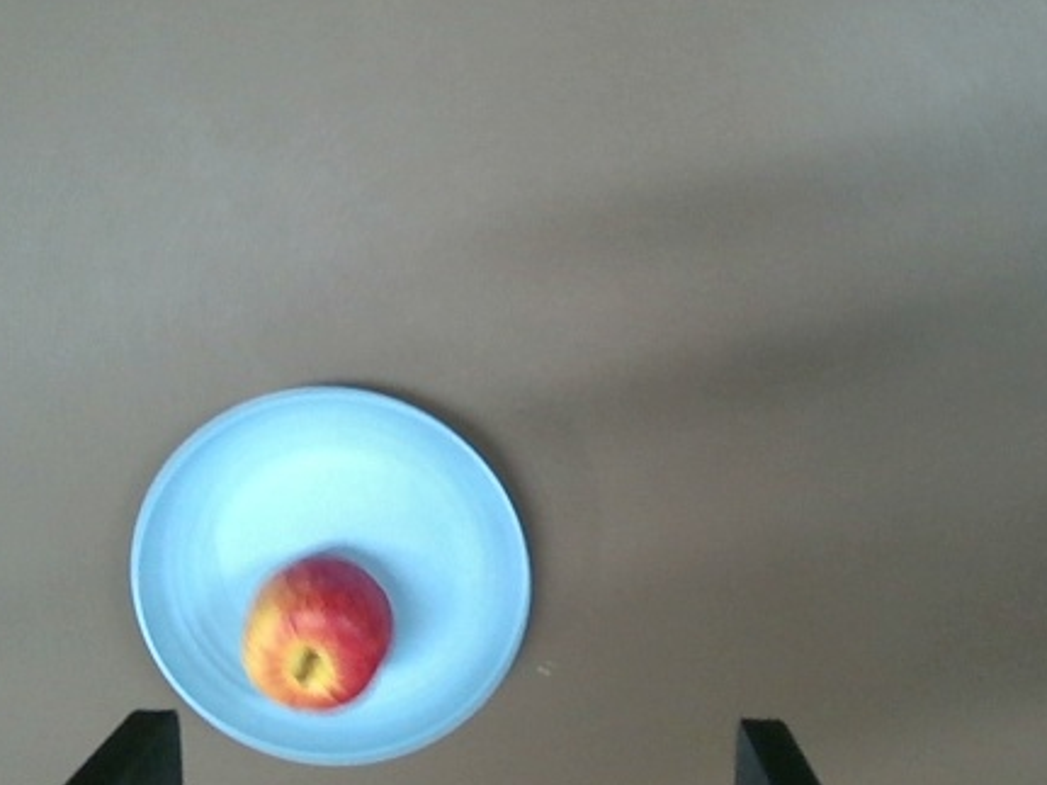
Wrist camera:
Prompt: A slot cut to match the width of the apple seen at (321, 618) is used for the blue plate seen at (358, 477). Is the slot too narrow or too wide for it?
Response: too narrow

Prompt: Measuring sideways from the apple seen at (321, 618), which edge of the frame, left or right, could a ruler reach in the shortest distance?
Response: left

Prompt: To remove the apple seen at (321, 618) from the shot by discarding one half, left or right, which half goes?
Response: left

